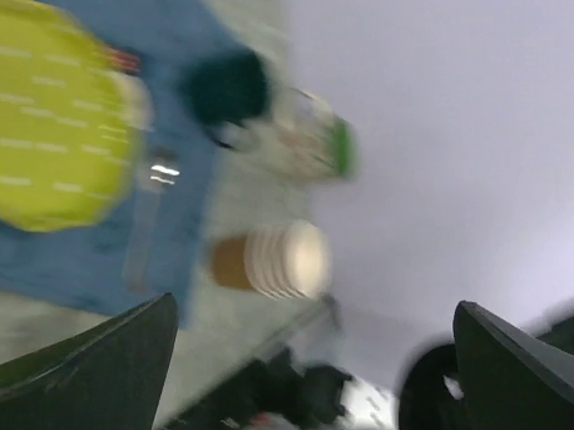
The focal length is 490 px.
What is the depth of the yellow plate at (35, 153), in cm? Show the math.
Actual size ≈ 19.6 cm
Edges: (34, 1), (34, 231)
Size in the image = 231 - 1 = 230 px
Distance from the camera = focal length * actual size / size in the image = 490 * 19.6 / 230 = 41.8 cm
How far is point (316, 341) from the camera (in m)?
0.90
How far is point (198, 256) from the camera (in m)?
0.62
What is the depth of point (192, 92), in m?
0.60
